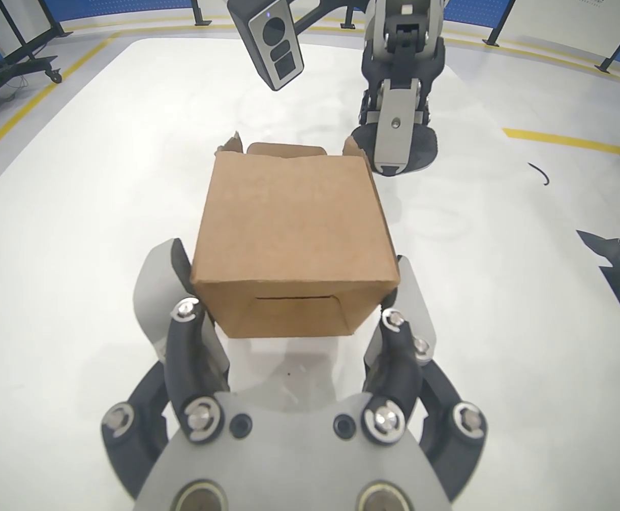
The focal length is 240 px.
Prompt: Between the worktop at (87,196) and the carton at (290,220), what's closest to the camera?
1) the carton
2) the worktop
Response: 1) the carton

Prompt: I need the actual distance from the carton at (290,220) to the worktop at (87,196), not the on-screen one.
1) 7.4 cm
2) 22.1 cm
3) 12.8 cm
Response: 2) 22.1 cm

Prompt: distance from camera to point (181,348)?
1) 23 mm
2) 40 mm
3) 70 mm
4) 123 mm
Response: 3) 70 mm

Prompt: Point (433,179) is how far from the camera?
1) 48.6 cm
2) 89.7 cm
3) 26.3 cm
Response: 3) 26.3 cm

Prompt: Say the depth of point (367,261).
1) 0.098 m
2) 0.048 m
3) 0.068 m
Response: 1) 0.098 m

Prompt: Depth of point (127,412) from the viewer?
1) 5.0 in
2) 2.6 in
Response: 2) 2.6 in

